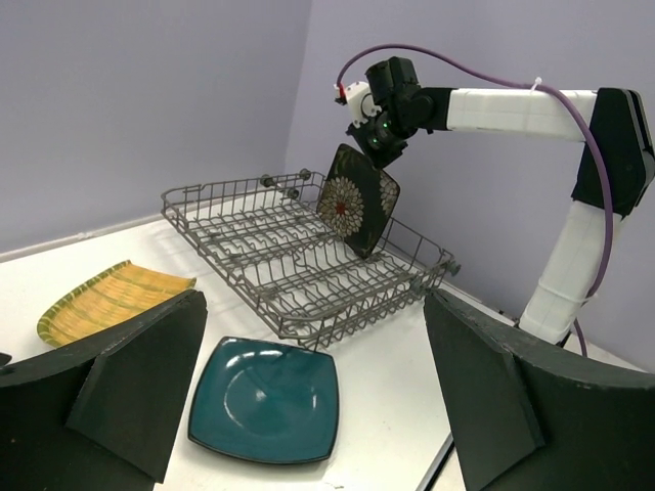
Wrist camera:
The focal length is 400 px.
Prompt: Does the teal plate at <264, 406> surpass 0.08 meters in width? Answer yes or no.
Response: Yes

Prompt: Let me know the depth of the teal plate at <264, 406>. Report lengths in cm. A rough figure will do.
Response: Roughly 51 centimeters

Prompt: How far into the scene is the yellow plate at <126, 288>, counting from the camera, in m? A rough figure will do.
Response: Roughly 0.63 meters

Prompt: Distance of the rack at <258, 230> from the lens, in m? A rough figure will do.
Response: Roughly 0.90 meters

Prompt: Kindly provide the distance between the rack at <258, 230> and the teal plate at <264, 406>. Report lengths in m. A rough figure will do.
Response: Roughly 0.47 meters

